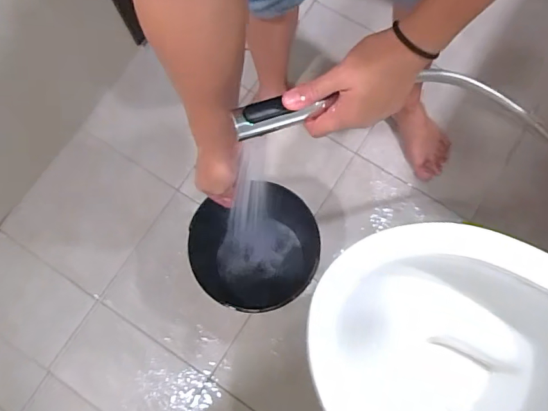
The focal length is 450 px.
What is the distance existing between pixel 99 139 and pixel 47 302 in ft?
1.31

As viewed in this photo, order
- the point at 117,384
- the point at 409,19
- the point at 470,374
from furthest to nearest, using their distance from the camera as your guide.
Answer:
1. the point at 117,384
2. the point at 470,374
3. the point at 409,19

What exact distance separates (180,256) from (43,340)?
33.9cm

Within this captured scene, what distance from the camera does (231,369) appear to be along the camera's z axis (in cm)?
94.6

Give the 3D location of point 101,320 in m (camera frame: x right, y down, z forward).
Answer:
(-0.374, 0.250, 0.968)

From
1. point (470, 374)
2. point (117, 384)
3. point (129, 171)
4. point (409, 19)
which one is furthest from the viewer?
point (129, 171)

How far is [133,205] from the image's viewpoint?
3.484ft

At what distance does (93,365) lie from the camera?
0.95 metres

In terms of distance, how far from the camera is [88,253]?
1019 millimetres

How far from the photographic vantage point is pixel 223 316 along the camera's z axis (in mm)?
972

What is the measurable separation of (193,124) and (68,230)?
69.9 centimetres

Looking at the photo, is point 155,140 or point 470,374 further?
point 155,140

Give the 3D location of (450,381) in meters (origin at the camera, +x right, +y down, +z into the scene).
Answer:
(0.294, 0.293, 0.742)

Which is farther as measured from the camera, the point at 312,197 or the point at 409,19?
the point at 312,197

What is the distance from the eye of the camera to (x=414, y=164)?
1006 mm

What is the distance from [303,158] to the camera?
106.5 centimetres

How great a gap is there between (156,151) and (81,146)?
0.18 meters

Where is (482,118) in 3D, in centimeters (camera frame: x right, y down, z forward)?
(48.5, -20.2, 105.0)

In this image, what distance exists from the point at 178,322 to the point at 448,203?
0.66 metres

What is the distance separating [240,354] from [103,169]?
1.777 ft

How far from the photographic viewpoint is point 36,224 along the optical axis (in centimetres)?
103.6

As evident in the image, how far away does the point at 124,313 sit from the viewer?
3.211 feet
